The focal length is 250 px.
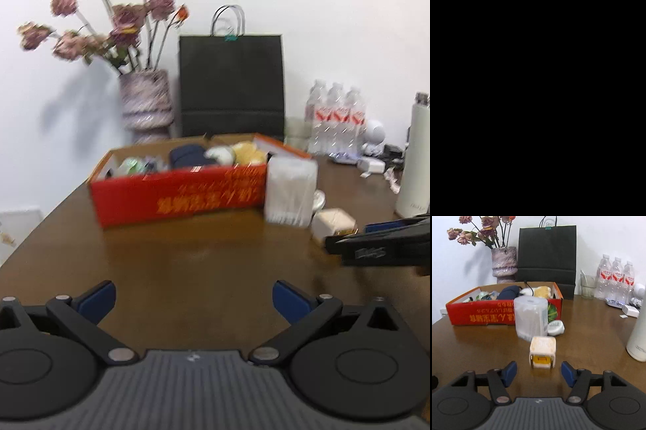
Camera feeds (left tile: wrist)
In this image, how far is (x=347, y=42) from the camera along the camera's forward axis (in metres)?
0.534

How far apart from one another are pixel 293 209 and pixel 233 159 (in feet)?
0.695

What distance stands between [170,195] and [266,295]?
0.577ft

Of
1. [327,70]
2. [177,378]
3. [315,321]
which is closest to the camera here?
[177,378]

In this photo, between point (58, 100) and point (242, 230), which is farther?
point (58, 100)

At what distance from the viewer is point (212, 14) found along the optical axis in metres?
0.507

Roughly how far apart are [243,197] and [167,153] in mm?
237

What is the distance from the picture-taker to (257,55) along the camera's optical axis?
1.587 feet

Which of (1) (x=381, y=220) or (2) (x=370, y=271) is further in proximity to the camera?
(1) (x=381, y=220)

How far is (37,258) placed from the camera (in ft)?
0.832

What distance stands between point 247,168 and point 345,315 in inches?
10.27

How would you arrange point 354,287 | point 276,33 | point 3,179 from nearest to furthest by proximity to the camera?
point 354,287 → point 276,33 → point 3,179

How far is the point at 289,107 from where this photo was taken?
25.25 inches

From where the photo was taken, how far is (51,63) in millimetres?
530

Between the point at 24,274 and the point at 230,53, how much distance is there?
0.585 meters

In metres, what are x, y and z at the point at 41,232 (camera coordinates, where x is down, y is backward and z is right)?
(0.025, -0.312, -0.264)

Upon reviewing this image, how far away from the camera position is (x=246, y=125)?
0.560 m

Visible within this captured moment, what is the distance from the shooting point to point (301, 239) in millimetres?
287

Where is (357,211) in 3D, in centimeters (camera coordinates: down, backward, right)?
(-0.6, -34.8, 22.8)

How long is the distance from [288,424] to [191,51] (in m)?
0.617

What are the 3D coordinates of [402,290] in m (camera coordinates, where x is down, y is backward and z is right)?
(0.076, -0.193, 0.197)

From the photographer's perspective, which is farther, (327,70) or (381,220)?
(327,70)

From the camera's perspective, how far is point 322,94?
1.947ft
